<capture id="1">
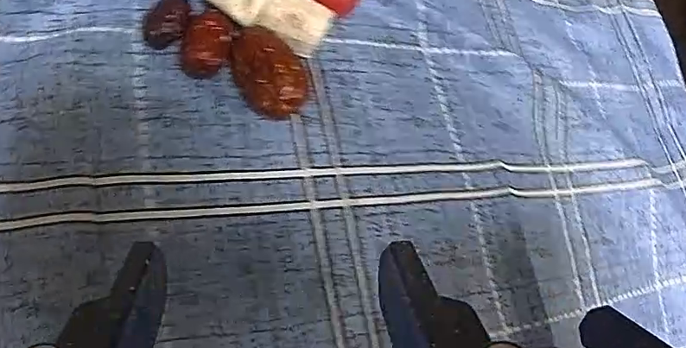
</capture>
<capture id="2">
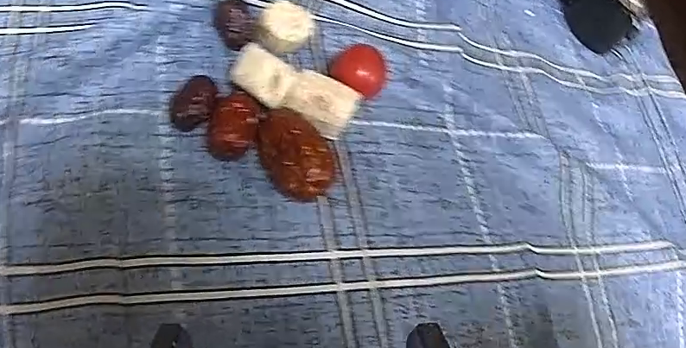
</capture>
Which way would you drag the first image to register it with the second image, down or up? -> down
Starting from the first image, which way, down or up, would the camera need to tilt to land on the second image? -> up
